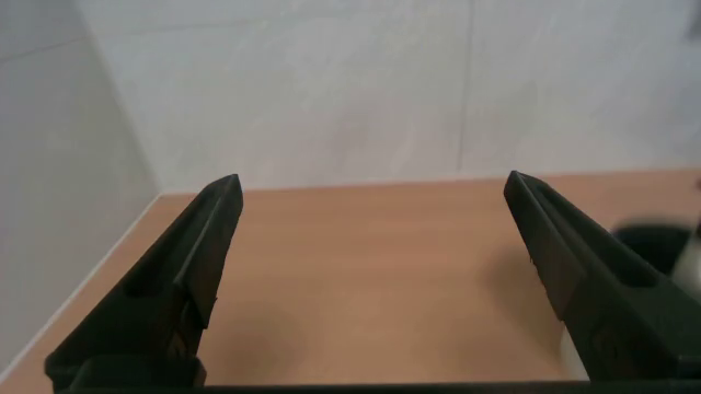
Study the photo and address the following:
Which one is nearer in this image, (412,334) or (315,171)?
(412,334)

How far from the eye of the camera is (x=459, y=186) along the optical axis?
2.894 ft

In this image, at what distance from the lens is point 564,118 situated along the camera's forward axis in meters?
0.835

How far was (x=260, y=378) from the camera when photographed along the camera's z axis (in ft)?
1.614

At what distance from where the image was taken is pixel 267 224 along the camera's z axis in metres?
0.806

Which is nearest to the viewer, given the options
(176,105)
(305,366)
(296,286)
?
(305,366)

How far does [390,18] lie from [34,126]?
26.98 inches

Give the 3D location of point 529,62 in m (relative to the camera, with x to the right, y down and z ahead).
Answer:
(0.380, -0.292, 0.757)

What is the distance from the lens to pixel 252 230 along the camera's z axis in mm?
791

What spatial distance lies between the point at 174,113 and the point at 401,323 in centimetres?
69.1

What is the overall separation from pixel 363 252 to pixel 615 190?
0.625 m

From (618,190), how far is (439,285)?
0.546 metres

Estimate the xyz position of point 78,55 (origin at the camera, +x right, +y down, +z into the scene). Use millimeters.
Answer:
(-552, -292, 711)

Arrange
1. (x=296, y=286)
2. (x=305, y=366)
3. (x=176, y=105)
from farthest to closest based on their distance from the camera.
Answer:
(x=176, y=105), (x=296, y=286), (x=305, y=366)

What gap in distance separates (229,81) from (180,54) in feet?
0.366

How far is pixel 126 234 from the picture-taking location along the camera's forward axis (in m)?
0.811

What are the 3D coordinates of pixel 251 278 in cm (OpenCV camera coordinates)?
(-18.8, 14.8, 67.2)

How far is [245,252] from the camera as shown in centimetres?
73.4

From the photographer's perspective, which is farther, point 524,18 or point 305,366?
point 524,18

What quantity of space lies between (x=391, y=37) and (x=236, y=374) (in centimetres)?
67.4

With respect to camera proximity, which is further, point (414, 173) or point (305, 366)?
point (414, 173)

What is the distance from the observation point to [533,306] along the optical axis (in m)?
0.576

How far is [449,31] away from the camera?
0.720 meters
